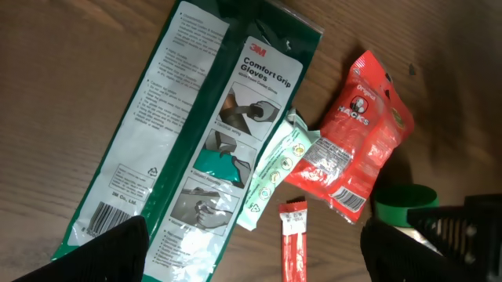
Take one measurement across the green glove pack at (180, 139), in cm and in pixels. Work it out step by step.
Actual size: about 12.6 cm
Opposite edges: (124, 112), (251, 173)
Size in pixels = sqrt((251 - 124)^2 + (173 - 112)^2) = 141 px
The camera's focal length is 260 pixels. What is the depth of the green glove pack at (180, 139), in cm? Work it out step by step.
Distance from the camera = focal length * actual size / size in pixels = 260 * 12.6 / 141 = 23.2 cm
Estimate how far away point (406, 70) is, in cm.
32.2
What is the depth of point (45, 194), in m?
0.222
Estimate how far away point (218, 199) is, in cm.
23.0
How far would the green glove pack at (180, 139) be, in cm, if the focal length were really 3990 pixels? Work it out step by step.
Distance from the camera = focal length * actual size / size in pixels = 3990 * 12.6 / 141 = 356.6 cm
